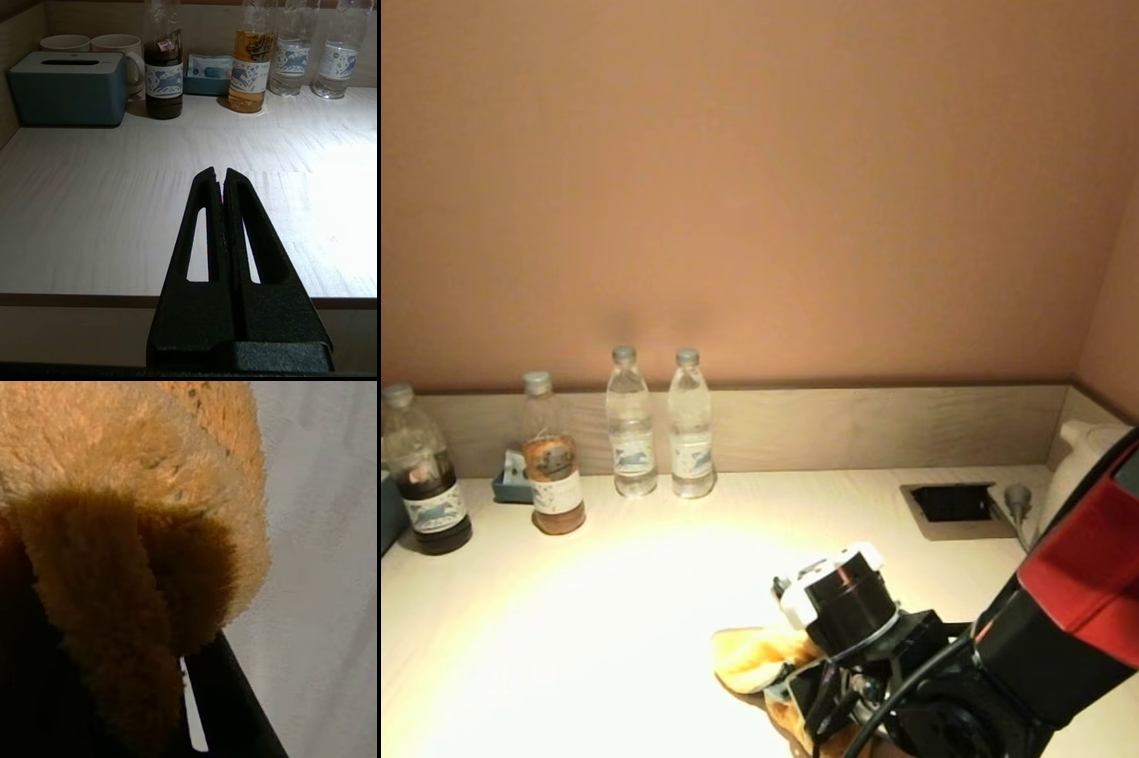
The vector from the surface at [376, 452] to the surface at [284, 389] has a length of 1.3 in.
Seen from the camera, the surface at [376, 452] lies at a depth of 7.4 in.
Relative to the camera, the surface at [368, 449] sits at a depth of 7.4 in.
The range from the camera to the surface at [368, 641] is 7.3 in.
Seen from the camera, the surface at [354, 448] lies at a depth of 7.3 in.
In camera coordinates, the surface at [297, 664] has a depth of 6.9 in.
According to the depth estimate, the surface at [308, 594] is 7.0 in from the camera.
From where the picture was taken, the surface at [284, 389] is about 7.1 in away.
